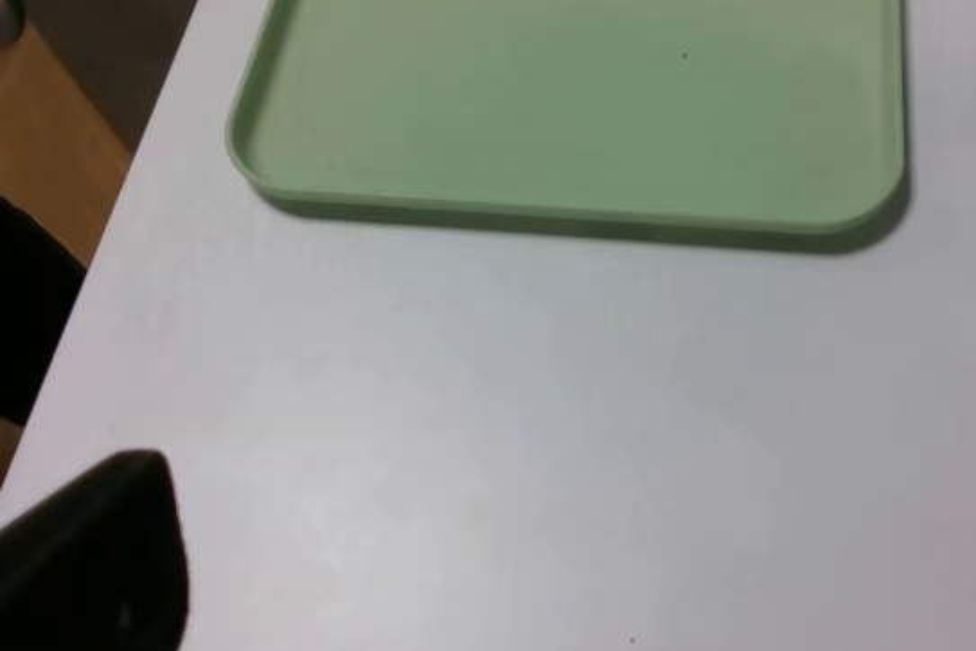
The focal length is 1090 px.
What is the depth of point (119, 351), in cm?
38.3
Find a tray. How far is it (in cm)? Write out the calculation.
Pixel: (576, 11)
Edges: (261, 30), (901, 30)
Apparent size = 901 - 261 = 640 px
Actual size: about 25.5 cm
Depth = focal length * actual size / apparent size = 1090 * 25.5 / 640 = 43.4 cm
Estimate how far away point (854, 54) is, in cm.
43.4
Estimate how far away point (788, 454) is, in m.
0.357
